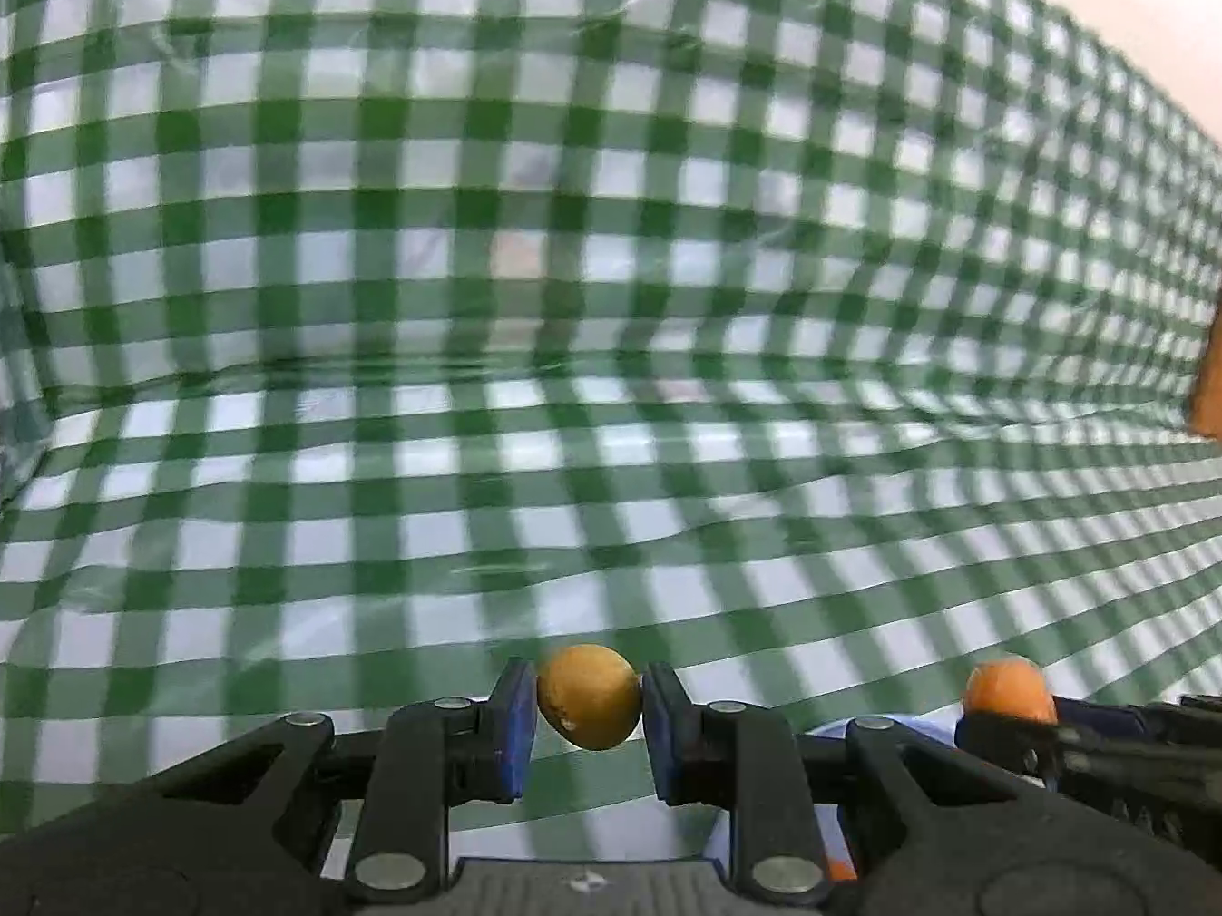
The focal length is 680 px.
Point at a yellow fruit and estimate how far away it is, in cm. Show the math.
Pixel: (588, 682)
Edges: (588, 644), (588, 748)
Size in the image = 748 - 644 = 104 px
True size ~ 2.4 cm
Depth = focal length * true size / size in the image = 680 * 2.4 / 104 = 15.7 cm
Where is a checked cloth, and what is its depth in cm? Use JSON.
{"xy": [738, 297], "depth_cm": 47.2}
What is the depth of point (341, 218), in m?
0.359
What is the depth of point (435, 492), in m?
0.370
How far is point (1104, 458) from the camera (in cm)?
56.9
